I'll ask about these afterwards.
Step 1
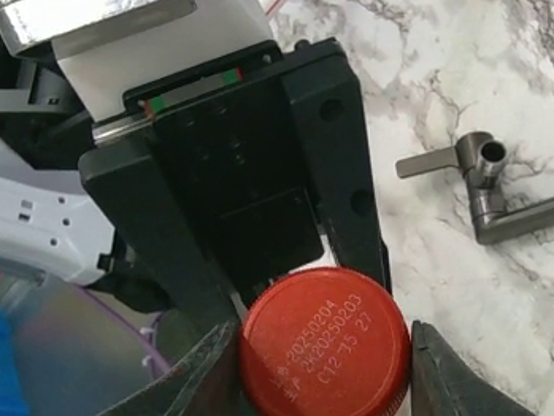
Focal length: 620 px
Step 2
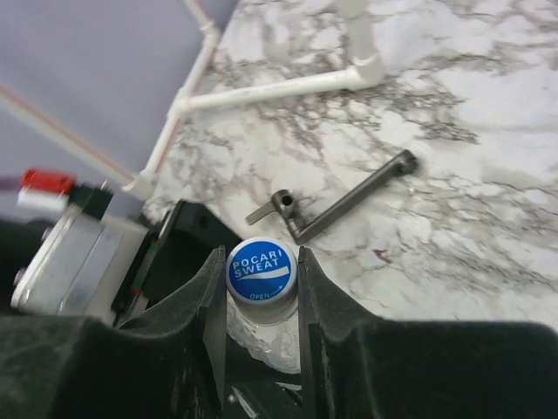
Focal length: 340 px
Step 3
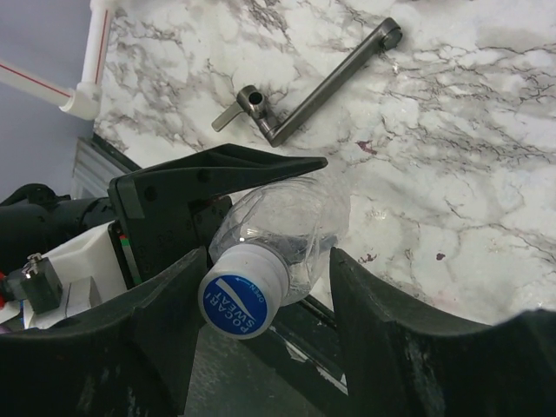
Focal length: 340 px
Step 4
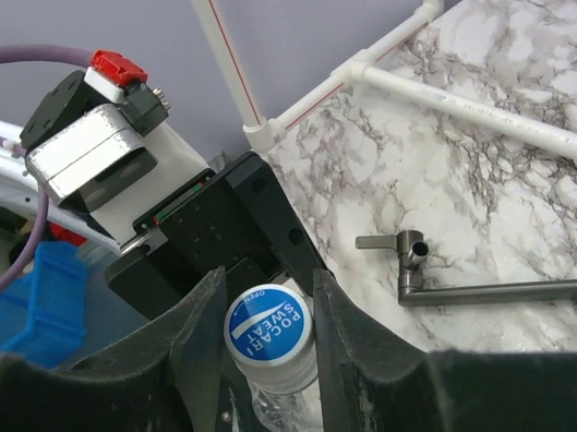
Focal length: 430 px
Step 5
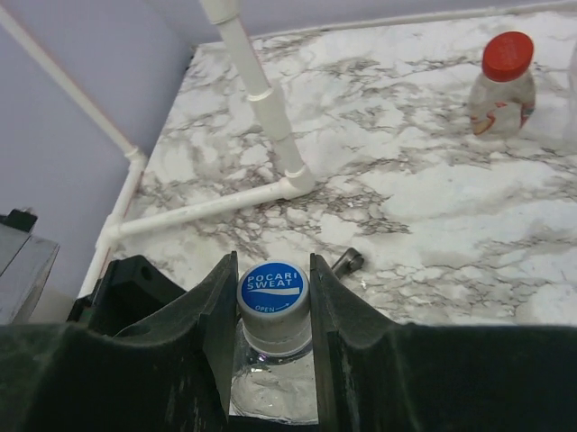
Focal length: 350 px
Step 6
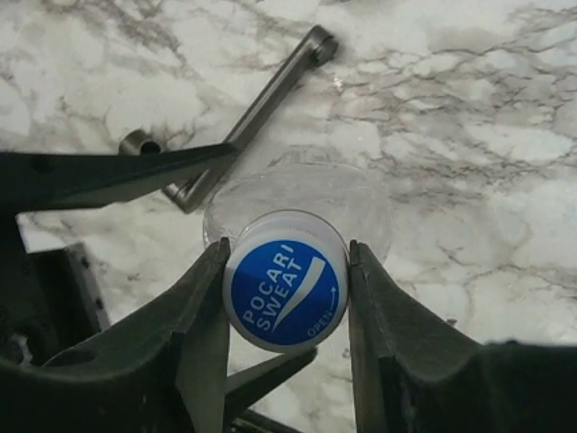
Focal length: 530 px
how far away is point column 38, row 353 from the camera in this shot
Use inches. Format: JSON {"answer_in": 7.8}
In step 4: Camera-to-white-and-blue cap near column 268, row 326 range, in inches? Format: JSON {"answer_in": 5.4}
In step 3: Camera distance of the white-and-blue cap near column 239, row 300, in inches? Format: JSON {"answer_in": 4.7}
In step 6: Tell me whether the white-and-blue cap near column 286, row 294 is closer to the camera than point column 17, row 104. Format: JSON {"answer": true}
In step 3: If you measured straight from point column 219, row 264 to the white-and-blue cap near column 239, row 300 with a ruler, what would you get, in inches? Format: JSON {"answer_in": 0.6}
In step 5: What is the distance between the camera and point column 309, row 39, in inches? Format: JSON {"answer_in": 25.0}
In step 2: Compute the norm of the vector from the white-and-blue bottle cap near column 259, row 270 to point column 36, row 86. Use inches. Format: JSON {"answer_in": 24.9}
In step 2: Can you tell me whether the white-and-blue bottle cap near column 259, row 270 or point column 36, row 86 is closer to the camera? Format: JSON {"answer": "white-and-blue bottle cap near column 259, row 270"}
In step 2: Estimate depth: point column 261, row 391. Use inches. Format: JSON {"answer_in": 19.6}
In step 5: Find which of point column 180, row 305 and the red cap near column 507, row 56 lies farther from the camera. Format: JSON {"answer": "red cap near column 507, row 56"}
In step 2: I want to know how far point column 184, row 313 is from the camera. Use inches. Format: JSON {"answer_in": 3.2}
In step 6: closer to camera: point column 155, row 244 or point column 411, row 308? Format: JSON {"answer": "point column 411, row 308"}
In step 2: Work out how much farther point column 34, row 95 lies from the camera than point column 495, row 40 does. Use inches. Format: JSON {"answer_in": 6.7}
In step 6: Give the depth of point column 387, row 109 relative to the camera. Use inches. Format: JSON {"answer_in": 16.3}
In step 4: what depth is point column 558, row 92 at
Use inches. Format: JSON {"answer_in": 19.8}
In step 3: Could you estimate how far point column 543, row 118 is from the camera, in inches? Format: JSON {"answer_in": 12.1}
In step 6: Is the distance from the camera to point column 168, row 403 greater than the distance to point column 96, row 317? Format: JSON {"answer": false}
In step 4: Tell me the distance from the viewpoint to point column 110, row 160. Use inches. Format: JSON {"answer_in": 6.5}
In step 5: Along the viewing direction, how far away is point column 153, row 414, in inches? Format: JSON {"answer_in": 2.4}
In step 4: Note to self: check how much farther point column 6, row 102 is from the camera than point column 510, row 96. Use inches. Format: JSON {"answer_in": 3.4}
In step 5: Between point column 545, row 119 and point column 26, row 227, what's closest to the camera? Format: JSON {"answer": "point column 26, row 227"}
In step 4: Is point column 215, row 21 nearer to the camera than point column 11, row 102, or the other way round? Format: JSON {"answer": "point column 215, row 21"}
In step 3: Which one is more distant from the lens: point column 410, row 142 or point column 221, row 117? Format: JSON {"answer": "point column 221, row 117"}
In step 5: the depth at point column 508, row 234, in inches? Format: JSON {"answer_in": 15.5}
